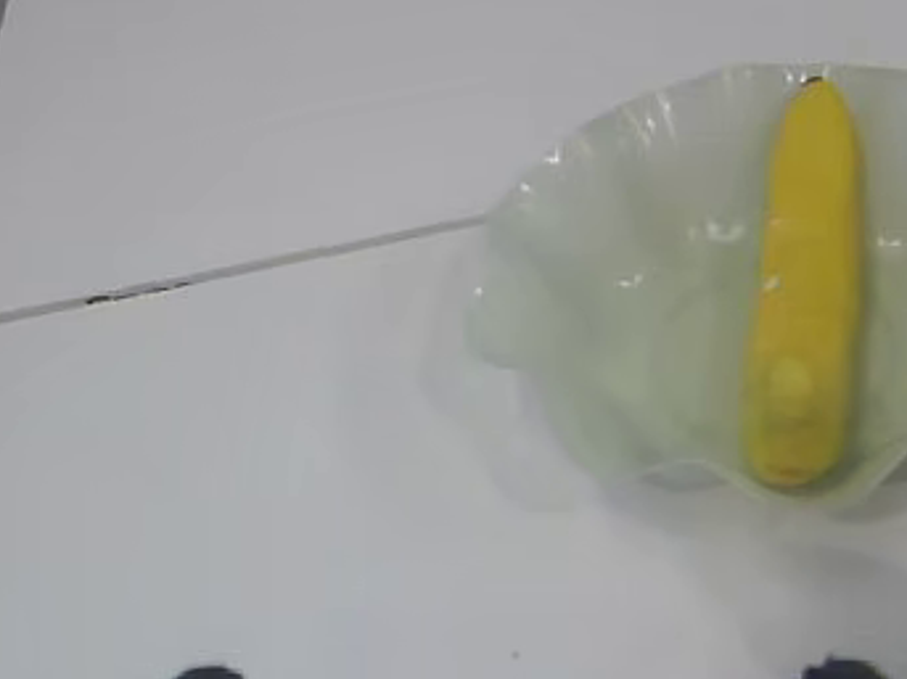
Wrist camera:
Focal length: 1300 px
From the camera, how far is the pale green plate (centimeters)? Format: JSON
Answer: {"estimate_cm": 52.4}
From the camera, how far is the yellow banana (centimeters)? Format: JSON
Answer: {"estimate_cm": 47.0}
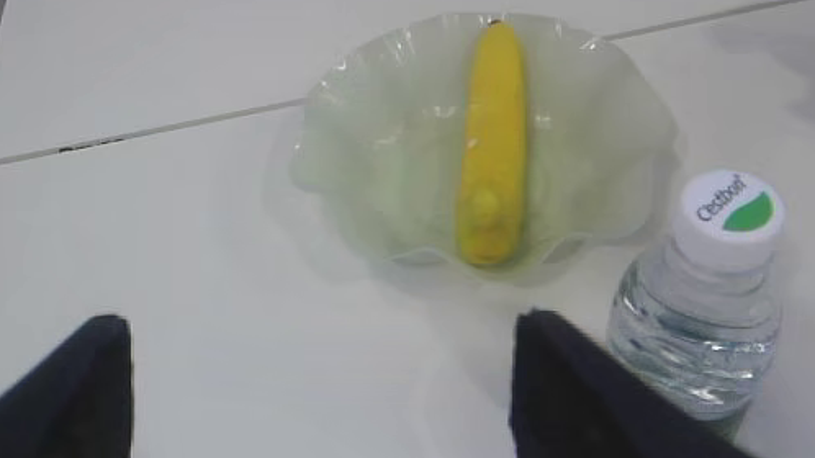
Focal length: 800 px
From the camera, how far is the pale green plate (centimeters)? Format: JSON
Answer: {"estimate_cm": 53.9}
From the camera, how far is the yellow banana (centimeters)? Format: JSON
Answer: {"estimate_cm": 38.9}
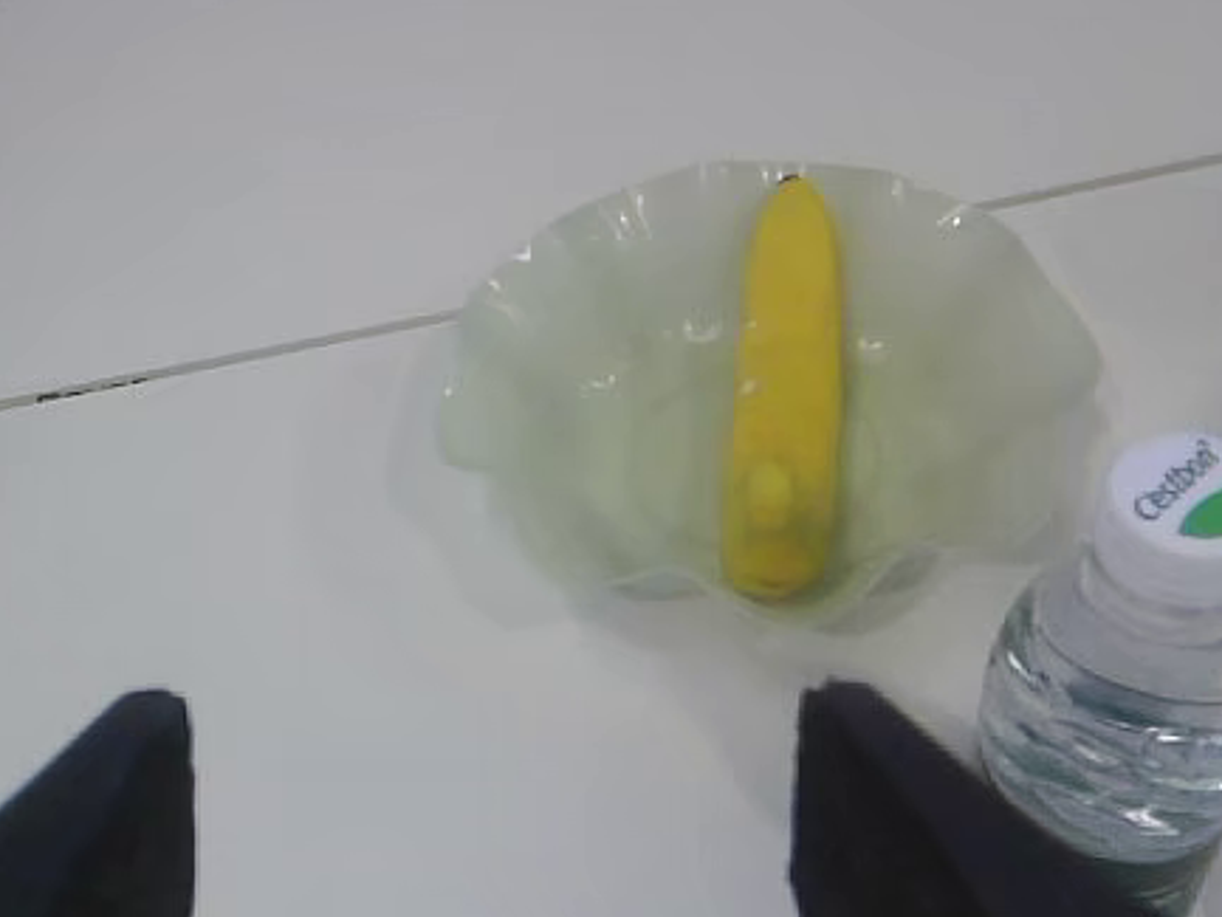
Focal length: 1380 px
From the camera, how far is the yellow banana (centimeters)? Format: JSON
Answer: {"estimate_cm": 39.0}
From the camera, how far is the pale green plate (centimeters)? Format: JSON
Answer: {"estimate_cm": 53.8}
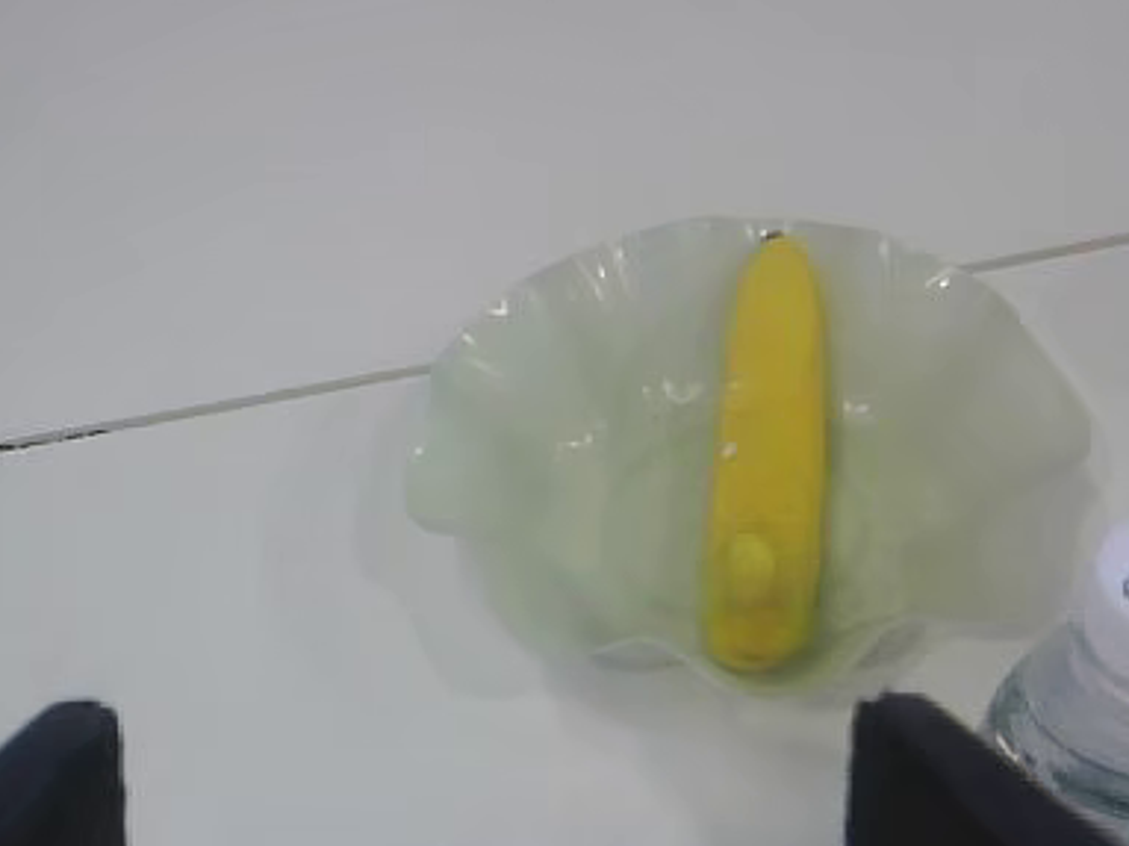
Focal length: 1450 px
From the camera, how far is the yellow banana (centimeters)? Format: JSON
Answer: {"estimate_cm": 48.8}
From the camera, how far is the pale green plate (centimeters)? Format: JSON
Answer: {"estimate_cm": 54.3}
